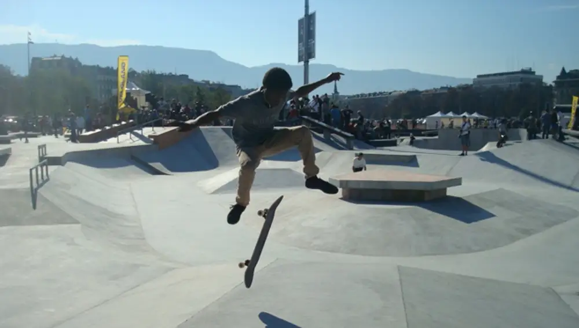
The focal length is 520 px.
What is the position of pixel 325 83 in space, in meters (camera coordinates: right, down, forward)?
(0.45, -1.01, 6.48)

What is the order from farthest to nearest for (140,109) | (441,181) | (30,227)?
1. (140,109)
2. (441,181)
3. (30,227)

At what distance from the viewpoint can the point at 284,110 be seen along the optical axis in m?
29.7

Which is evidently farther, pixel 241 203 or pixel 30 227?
pixel 30 227

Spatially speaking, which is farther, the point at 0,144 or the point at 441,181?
the point at 0,144

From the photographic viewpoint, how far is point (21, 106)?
78125 mm

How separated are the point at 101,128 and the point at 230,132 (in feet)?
23.2

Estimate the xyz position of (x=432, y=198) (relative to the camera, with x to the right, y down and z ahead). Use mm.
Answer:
(3431, 835, 12461)

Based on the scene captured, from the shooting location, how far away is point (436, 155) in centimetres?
2131

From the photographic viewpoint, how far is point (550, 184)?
18297 mm

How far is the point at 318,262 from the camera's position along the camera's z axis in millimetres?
7586

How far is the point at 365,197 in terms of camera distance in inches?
496

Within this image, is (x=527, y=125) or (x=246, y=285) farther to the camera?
(x=527, y=125)

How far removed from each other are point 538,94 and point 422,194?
3003 inches

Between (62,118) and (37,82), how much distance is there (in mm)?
44519

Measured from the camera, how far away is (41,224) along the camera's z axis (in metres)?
8.85

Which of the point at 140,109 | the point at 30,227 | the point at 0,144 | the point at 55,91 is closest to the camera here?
the point at 30,227

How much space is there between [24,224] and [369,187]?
7.26 m

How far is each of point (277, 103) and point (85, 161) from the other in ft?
50.1

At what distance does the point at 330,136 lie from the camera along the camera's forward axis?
93.3 ft

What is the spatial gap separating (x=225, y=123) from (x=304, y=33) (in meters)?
8.51

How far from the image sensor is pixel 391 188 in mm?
12000

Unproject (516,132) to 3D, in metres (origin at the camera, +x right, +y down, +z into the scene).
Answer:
(17.71, -2.49, 40.50)
